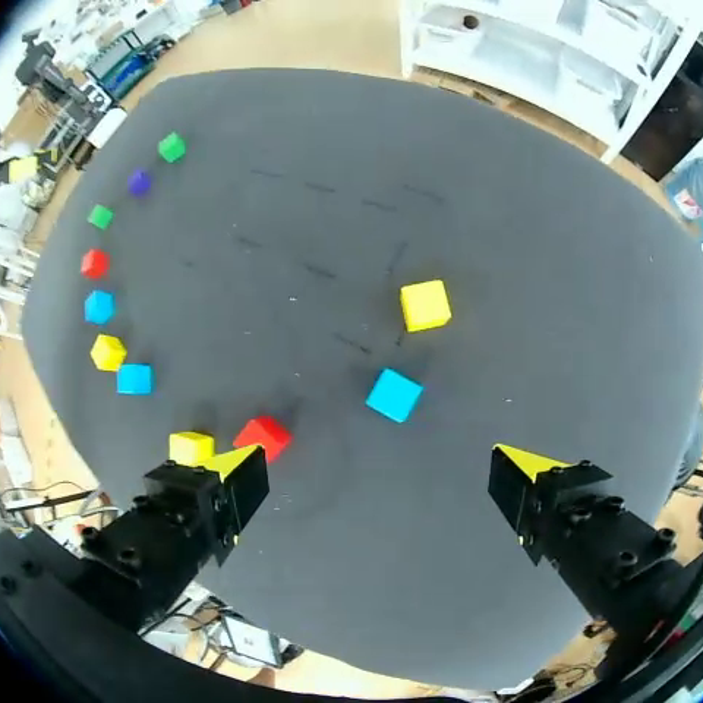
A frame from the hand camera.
What is the distance between the camera and the light-blue cube?
About 22.1 cm.
Now find how far the light-blue cube at (396, 394) is from the black tabletop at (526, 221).
About 21.1 cm.
How wide is the light-blue cube where the fingers would close on it?
About 3.4 cm.
